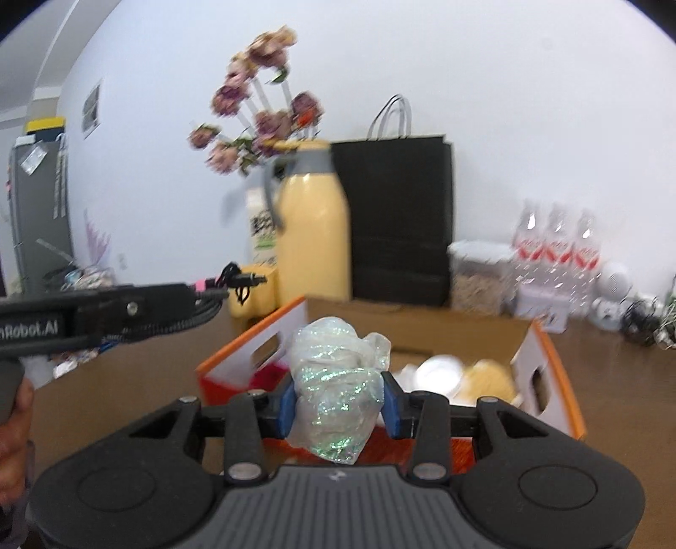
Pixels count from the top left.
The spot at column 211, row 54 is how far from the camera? The camera is separated from the spot at column 211, row 54 by 76.1 cm.
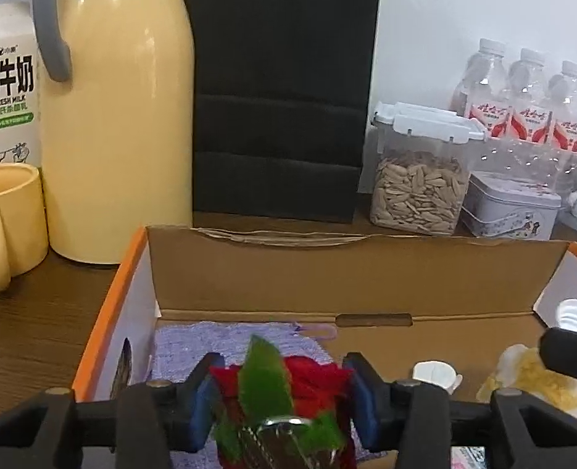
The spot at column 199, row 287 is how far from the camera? The camera is separated from the spot at column 199, row 287 by 30.6 cm.
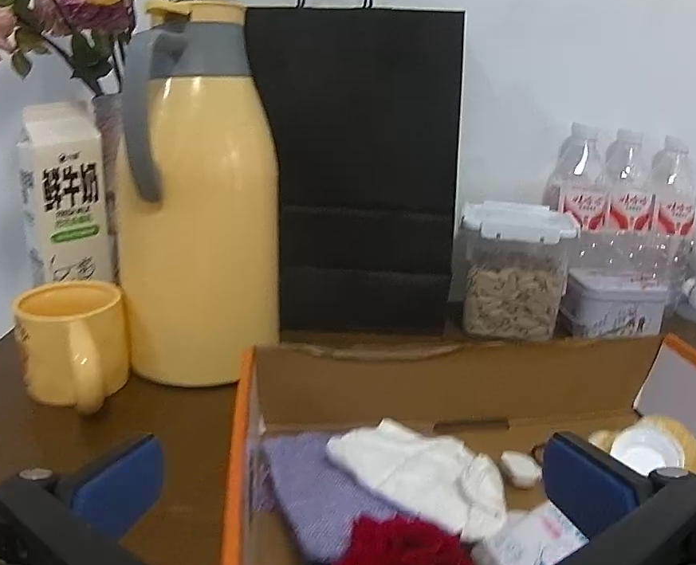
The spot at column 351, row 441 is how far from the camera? The camera is separated from the spot at column 351, row 441 by 34.4 cm.
